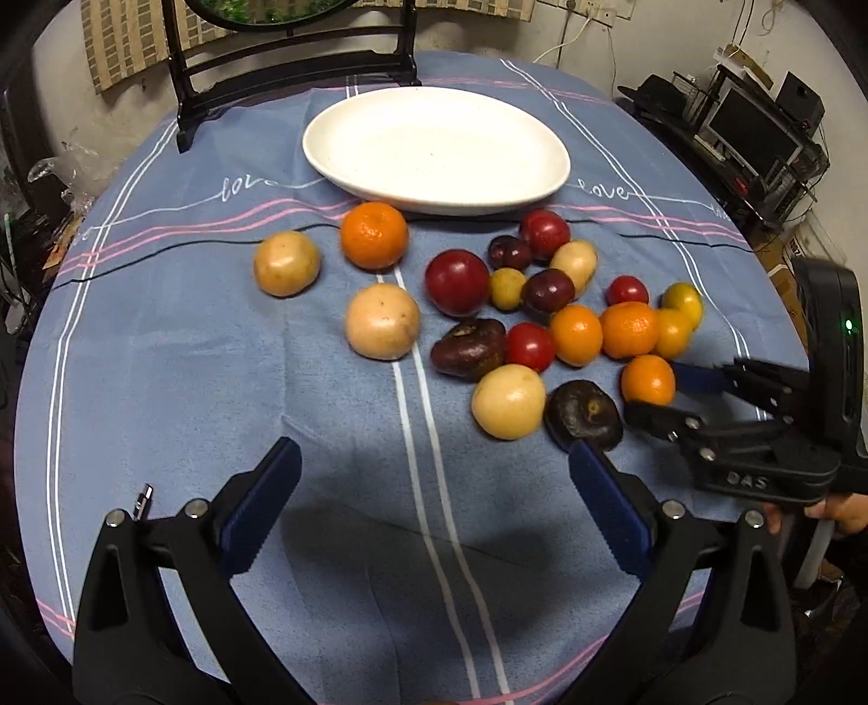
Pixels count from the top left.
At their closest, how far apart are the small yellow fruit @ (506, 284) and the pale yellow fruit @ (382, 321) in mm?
51
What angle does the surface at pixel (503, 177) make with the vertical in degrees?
88
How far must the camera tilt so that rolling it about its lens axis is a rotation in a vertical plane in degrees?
64
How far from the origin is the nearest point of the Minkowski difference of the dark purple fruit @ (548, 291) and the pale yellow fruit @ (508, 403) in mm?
45
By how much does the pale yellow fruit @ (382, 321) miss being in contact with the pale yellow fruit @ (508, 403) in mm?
42
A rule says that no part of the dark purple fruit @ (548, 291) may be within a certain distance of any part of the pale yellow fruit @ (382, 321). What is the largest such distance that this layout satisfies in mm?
64
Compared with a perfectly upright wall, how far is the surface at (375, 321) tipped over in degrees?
69
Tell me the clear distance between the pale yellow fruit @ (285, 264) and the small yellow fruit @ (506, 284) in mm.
111
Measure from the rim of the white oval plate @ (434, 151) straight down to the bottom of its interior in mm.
29
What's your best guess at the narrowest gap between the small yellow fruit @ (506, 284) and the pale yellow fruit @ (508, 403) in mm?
53
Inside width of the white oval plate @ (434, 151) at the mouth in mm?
244
